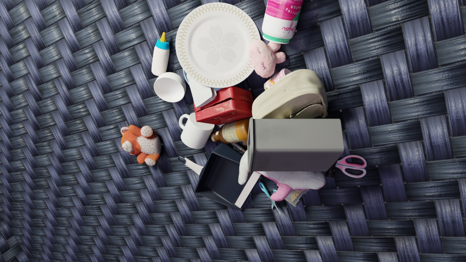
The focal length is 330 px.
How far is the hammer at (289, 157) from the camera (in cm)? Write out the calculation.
Opposite edges: (247, 153), (342, 153)
Real size across the view ~ 29.8 cm
Size in the image = 342 - 247 = 95 px
Depth = focal length * real size / size in the image = 330 * 29.8 / 95 = 103.5 cm
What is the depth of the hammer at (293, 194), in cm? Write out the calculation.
Opposite edges: (231, 143), (304, 194)
Real size across the view ~ 29.8 cm
Size in the image = sqrt((304 - 231)**2 + (194 - 143)**2) = 89 px
Depth = focal length * real size / size in the image = 330 * 29.8 / 89 = 110.5 cm
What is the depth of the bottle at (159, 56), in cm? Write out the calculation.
Opposite edges: (163, 31), (158, 76)
Real size across the view ~ 14.7 cm
Size in the image = sqrt((163 - 158)**2 + (76 - 31)**2) = 45 px
Depth = focal length * real size / size in the image = 330 * 14.7 / 45 = 107.8 cm
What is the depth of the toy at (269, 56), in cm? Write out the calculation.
Opposite edges: (263, 41), (263, 78)
Real size across the view ~ 10.3 cm
Size in the image = 78 - 41 = 37 px
Depth = focal length * real size / size in the image = 330 * 10.3 / 37 = 91.9 cm
